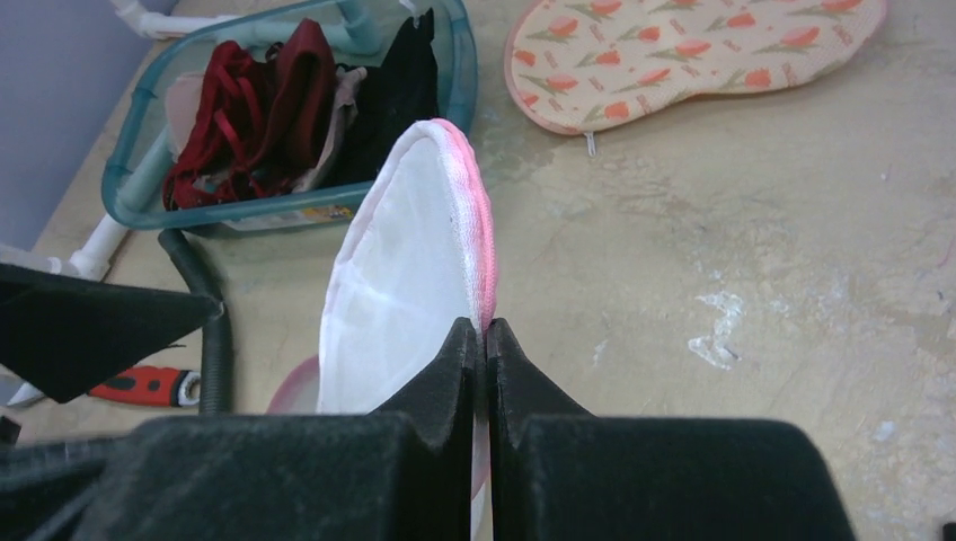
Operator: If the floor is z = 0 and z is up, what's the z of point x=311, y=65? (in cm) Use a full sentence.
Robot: Measured up from the floor, point x=311, y=65 is at 12.3 cm.
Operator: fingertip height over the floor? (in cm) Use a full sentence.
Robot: The tool tip's height over the floor is 23.8 cm.
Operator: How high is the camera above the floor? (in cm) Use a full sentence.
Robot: The lens's height over the floor is 37.7 cm.
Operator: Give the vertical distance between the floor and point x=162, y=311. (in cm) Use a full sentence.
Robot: Relative to the floor, the height of point x=162, y=311 is 21.5 cm.
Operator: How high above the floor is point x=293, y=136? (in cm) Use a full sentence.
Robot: Relative to the floor, the height of point x=293, y=136 is 7.7 cm.
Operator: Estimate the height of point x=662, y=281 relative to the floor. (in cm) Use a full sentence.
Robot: Relative to the floor, the height of point x=662, y=281 is 0.0 cm.
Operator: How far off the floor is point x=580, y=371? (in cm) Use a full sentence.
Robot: Measured up from the floor, point x=580, y=371 is at 0.0 cm.
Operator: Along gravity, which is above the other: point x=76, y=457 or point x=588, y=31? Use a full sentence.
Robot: The one that's higher is point x=76, y=457.
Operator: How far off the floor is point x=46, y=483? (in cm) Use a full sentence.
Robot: Point x=46, y=483 is 27.0 cm above the floor.
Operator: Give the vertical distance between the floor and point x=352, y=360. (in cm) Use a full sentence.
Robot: Measured up from the floor, point x=352, y=360 is at 16.2 cm.
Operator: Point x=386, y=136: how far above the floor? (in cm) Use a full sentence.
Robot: Point x=386, y=136 is 6.6 cm above the floor.
